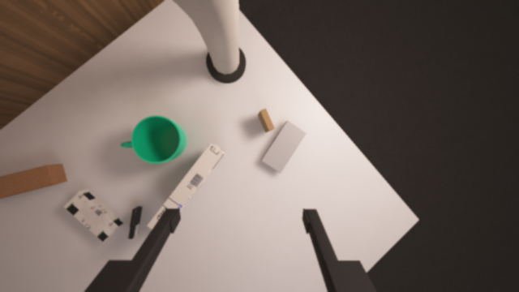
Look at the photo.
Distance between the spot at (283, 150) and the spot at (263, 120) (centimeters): 8.7 cm
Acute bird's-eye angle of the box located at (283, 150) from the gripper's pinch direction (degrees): 57°
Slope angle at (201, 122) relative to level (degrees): 0°
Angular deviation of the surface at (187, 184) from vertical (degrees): 90°
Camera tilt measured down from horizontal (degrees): 85°
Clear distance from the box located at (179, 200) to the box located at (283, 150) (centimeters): 8.0 cm
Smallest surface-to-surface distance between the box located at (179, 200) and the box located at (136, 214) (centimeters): 5.5 cm
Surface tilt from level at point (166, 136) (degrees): 0°
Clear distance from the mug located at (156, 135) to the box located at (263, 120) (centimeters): 16.3 cm
